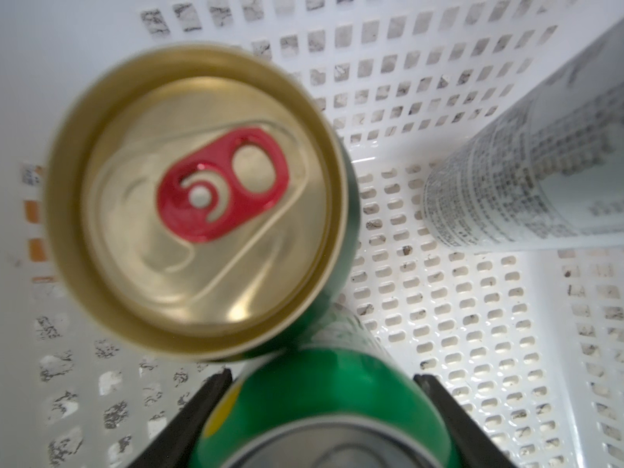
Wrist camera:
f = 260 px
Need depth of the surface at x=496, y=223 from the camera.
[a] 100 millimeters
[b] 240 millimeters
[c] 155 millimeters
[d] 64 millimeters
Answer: a
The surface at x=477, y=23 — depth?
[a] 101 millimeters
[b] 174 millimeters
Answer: a
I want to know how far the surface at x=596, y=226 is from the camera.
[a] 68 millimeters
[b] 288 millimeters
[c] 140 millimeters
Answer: a
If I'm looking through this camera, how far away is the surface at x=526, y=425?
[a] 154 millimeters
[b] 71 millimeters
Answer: a
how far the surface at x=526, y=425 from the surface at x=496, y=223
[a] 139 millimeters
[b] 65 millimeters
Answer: a
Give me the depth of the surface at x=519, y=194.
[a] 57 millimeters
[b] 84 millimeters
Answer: b
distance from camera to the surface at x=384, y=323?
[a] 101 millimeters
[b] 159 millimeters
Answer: b
